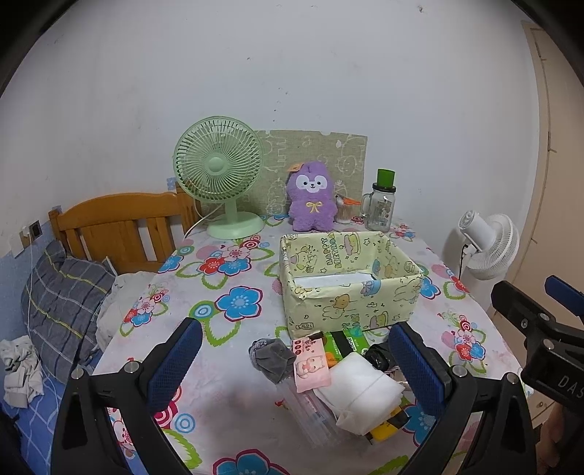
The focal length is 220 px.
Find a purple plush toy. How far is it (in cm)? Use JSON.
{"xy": [312, 199], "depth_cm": 61.7}
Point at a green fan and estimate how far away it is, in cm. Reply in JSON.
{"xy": [219, 172], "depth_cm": 46.5}
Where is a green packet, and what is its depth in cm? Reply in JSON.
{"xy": [347, 344], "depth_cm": 28.0}
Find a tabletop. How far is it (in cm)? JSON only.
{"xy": [234, 413], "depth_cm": 20.9}
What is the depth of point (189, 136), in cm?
41.8
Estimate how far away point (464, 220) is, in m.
0.672
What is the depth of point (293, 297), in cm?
26.4
